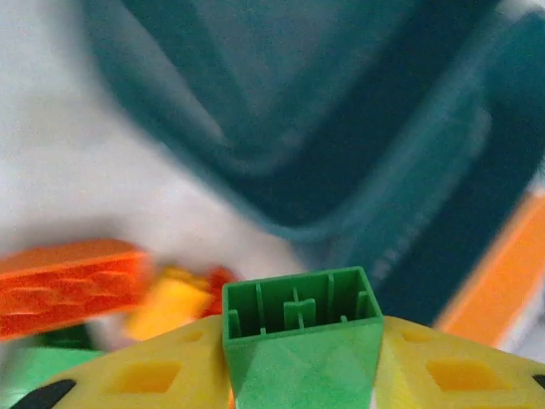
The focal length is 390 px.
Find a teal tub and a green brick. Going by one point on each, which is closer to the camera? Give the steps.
Teal tub: pixel (285, 78), depth ≈ 22.8 cm
Green brick: pixel (300, 352), depth ≈ 7.9 cm
Comparison: 7.9 < 22.8
Closer: green brick
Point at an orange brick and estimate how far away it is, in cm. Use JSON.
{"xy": [65, 287], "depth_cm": 17.5}
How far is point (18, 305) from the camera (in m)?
0.17
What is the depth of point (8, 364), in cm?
17.3
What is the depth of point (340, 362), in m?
0.08
